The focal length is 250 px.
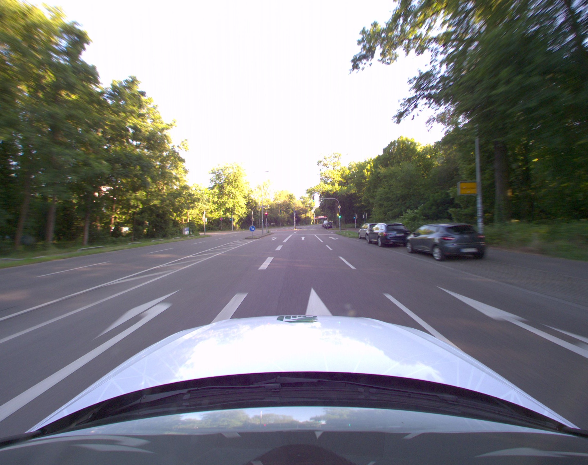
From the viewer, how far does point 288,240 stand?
72.2 ft

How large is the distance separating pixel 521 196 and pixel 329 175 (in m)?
36.4

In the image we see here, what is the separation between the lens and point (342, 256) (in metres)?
11.4

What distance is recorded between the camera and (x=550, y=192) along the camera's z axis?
13.4m

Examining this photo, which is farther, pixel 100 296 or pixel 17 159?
pixel 17 159

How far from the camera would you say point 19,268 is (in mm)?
9468

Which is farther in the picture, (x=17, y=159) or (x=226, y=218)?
(x=226, y=218)

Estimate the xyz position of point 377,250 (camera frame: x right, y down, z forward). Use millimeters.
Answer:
(4610, 944, 13747)

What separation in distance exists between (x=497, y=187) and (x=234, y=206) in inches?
1888

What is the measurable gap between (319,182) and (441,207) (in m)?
33.5

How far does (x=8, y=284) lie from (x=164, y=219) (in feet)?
83.1

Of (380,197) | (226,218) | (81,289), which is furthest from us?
(226,218)

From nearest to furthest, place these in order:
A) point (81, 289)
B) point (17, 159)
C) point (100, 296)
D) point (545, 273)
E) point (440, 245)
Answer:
point (100, 296)
point (81, 289)
point (545, 273)
point (440, 245)
point (17, 159)

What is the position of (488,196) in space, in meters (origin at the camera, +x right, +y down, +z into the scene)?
(12.68, -2.37, 15.98)

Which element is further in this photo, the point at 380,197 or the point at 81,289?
the point at 380,197

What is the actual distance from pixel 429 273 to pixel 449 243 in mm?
2688

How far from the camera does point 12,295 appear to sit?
555 cm

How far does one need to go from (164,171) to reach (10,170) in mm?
11121

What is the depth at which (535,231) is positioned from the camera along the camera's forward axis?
11.7 metres

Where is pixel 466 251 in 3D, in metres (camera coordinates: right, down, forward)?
(6.31, 0.67, 9.08)

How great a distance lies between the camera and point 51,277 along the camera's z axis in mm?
7647

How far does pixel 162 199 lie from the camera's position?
25.0 meters

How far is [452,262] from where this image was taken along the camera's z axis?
9199 mm
